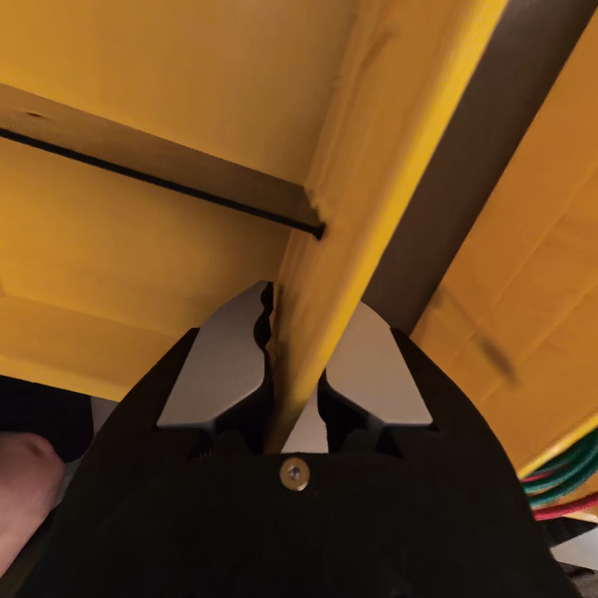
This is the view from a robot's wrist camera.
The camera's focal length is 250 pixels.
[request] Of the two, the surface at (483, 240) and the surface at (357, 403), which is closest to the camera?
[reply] surface at (357, 403)
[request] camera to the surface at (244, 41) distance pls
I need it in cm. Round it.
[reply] 11
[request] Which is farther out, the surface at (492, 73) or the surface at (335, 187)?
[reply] surface at (492, 73)
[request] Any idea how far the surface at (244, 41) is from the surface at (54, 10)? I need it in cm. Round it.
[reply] 8
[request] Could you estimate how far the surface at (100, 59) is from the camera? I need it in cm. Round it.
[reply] 11
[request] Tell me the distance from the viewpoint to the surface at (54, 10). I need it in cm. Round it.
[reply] 11
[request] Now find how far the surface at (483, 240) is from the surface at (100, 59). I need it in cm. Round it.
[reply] 20
